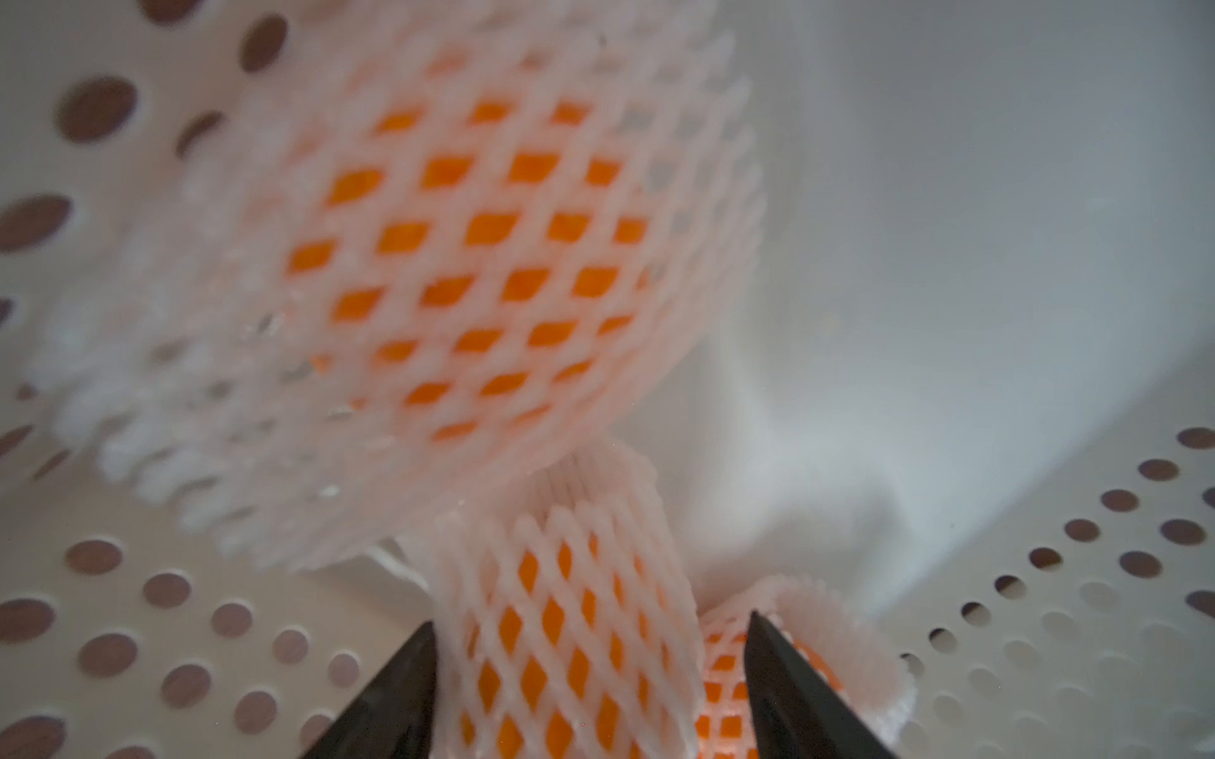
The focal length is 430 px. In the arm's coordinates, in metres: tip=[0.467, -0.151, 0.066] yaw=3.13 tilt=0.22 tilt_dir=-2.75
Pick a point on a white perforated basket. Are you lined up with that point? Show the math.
White perforated basket: at (917, 436)
Where the gripper would land: (571, 510)
Error right in the image ≈ 0.118 m
Error up in the image ≈ 0.014 m
Image right, in the arm's axes = (cos(yaw), sin(yaw)) = (cos(3.13), sin(3.13)) = (-1.000, 0.012)
Image up, in the arm's axes = (-sin(yaw), cos(yaw)) = (-0.012, -1.000)
Move = error right · image right + error up · image up = 0.118 · (-1.000, 0.012) + 0.014 · (-0.012, -1.000) = (-0.118, -0.013) m
New position = tip + move = (0.467, -0.151) + (-0.118, -0.013) = (0.349, -0.164) m
Length of the move = √((-0.118)² + (-0.013)²) = 0.119 m
Lined up (within 0.02 m)? 0.119 ≥ 0.02, so no
